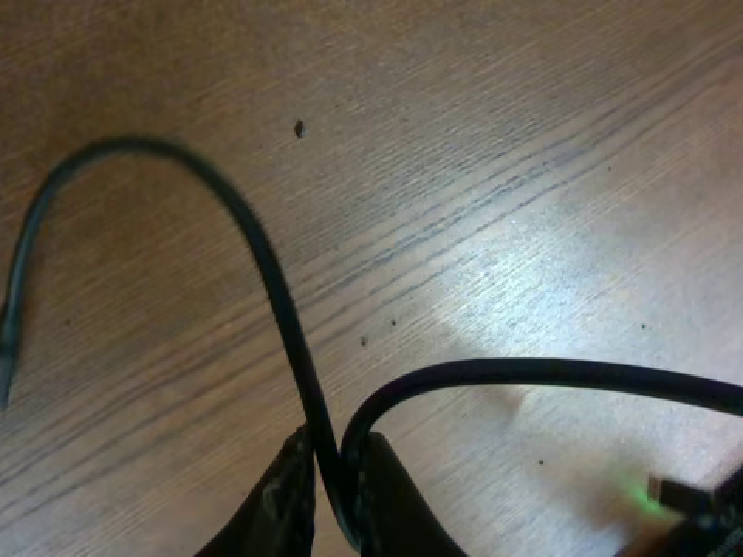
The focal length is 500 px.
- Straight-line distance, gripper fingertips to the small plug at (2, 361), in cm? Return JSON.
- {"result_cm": 13.8}
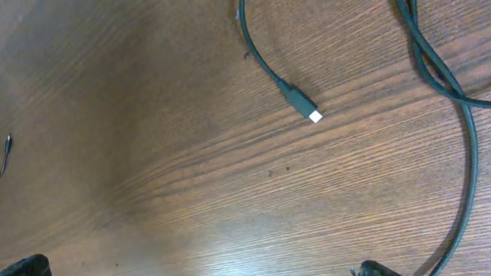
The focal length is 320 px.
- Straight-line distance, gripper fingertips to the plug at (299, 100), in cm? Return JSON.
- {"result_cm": 17.4}
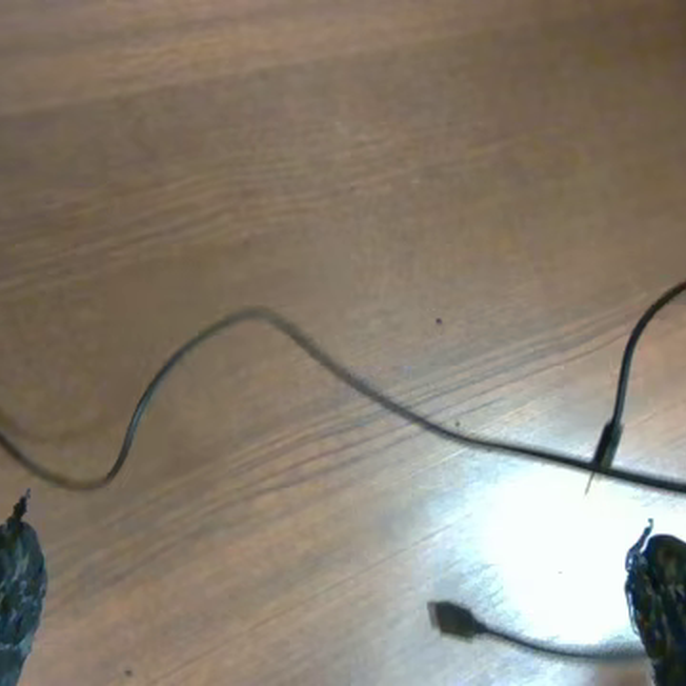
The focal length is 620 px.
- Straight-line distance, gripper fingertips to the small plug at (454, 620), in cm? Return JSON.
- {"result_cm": 37.4}
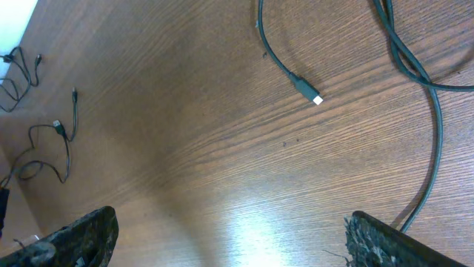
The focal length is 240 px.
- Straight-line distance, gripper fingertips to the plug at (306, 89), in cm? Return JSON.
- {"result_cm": 17.4}
